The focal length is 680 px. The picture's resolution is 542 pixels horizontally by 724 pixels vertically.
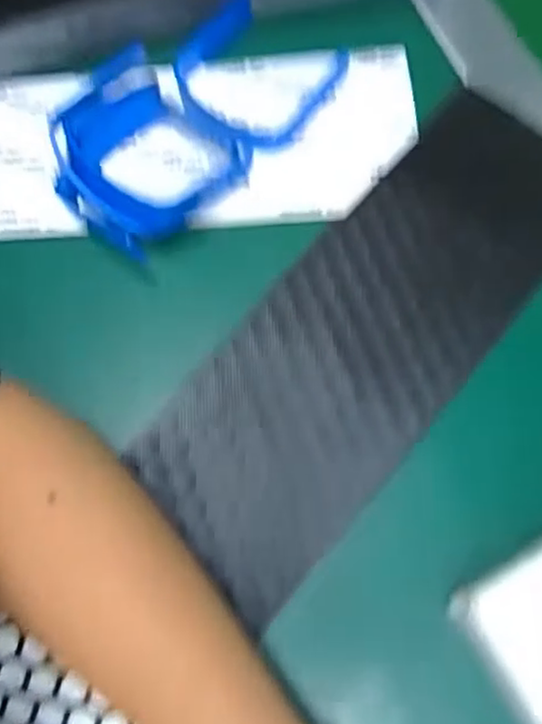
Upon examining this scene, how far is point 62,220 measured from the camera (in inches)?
13.87

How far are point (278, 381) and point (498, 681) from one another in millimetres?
154

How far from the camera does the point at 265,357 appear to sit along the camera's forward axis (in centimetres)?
32.5

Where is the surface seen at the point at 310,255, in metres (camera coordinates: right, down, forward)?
(0.020, -0.054, 0.343)

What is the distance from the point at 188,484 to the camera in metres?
0.310

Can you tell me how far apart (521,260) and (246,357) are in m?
0.145

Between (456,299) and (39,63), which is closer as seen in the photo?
(456,299)

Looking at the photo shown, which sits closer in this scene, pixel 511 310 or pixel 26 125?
pixel 511 310

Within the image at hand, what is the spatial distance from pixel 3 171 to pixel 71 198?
52 mm

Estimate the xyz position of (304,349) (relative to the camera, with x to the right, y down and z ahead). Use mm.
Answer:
(16, -6, 328)

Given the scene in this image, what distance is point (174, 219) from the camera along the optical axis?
354 millimetres

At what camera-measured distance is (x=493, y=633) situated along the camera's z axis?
0.270 meters

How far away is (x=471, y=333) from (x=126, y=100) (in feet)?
0.702

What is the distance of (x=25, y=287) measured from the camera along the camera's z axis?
0.351 meters

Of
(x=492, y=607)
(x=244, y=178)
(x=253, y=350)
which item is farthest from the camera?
(x=244, y=178)

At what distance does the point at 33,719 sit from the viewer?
28.3 centimetres

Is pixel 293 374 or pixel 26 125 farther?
pixel 26 125

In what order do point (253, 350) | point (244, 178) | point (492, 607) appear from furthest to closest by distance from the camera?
1. point (244, 178)
2. point (253, 350)
3. point (492, 607)

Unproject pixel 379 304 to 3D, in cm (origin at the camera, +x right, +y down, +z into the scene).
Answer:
(5.4, -2.9, 33.7)

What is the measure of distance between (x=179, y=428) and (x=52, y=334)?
0.089 metres

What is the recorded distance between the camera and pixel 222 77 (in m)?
0.384

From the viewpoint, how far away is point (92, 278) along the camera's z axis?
351 millimetres

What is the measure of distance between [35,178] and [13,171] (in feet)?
0.048
